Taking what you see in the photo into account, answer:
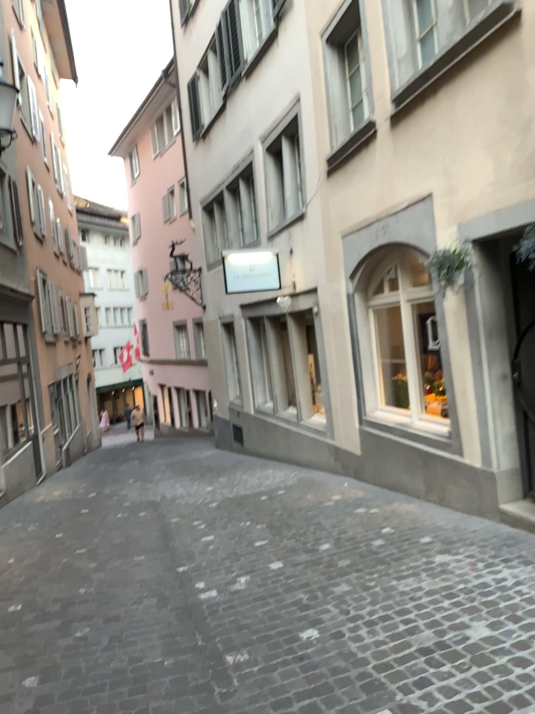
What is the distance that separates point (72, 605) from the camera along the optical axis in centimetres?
402

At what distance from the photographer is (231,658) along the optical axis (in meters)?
3.08

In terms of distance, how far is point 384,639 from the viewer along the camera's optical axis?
3008 millimetres

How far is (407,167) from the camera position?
4926mm

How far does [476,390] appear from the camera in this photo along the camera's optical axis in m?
4.58

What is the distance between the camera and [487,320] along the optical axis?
14.9 feet

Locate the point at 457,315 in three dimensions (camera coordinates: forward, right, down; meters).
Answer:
(4.68, 1.47, -0.31)

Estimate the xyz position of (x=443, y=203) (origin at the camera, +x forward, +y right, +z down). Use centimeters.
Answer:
(466, 136, -117)

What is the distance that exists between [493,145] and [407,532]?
2.87 meters

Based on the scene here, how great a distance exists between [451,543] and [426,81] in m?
3.45

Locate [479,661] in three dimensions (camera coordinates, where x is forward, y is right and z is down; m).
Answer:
(2.68, 0.94, 1.37)

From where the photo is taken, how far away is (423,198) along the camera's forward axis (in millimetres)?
4848

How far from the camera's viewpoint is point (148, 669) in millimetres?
3070

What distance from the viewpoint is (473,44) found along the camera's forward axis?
413cm

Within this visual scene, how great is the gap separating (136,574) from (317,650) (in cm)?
194

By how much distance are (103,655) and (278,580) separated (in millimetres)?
1262
